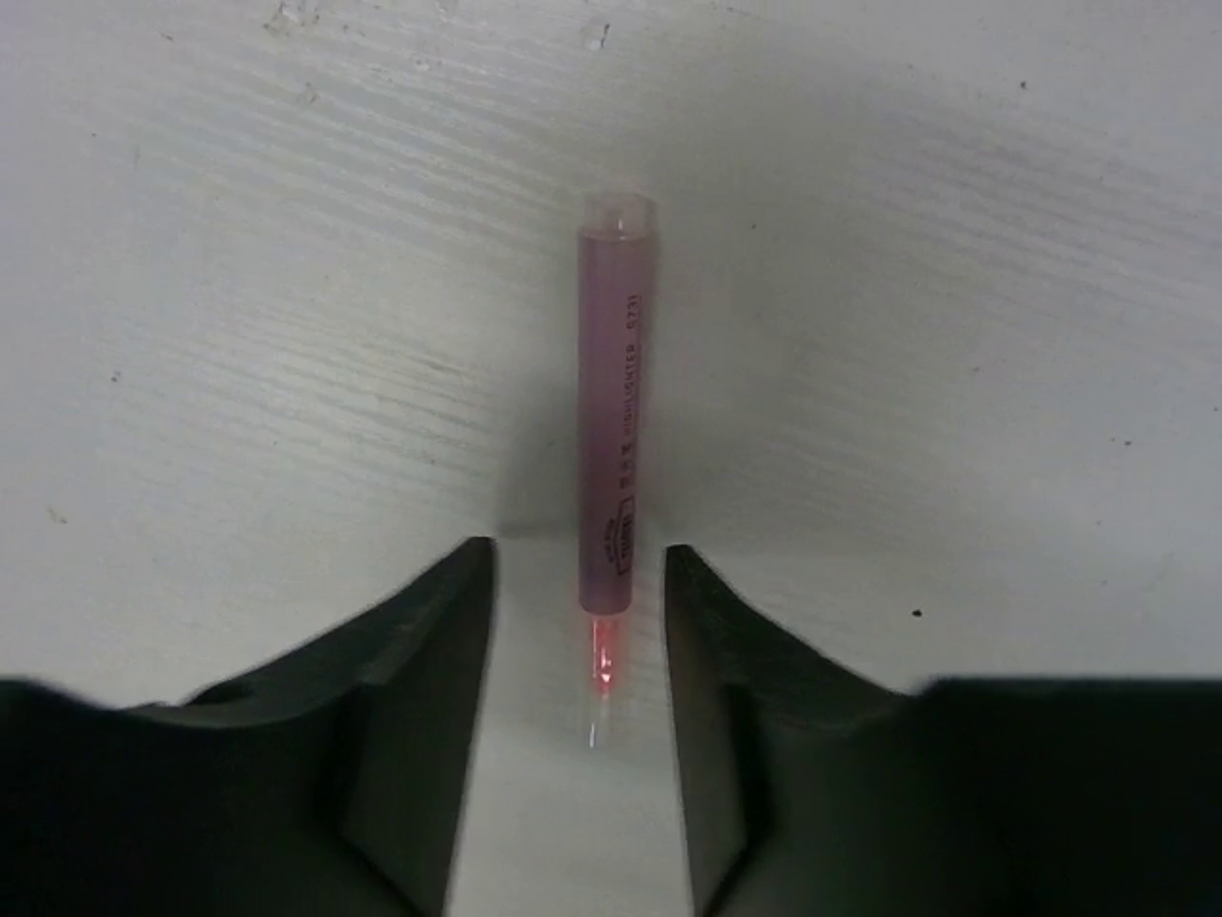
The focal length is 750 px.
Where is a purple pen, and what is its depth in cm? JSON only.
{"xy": [617, 230], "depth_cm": 12.3}
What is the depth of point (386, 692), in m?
0.076
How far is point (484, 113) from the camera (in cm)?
11.6
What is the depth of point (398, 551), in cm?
15.8
